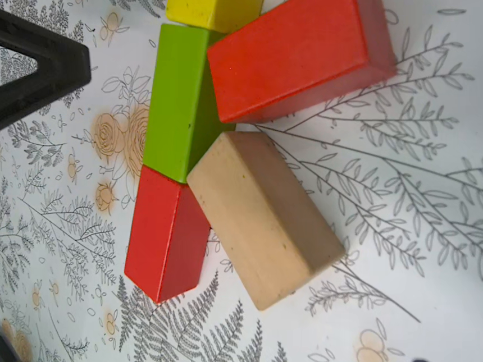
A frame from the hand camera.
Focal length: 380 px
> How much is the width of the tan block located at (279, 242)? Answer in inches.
1.5
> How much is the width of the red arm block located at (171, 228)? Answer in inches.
1.5
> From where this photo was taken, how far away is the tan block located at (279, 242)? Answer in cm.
13.3
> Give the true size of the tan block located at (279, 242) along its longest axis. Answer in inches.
2.4
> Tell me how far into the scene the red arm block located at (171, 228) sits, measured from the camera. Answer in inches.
6.7
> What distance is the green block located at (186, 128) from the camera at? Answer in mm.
161
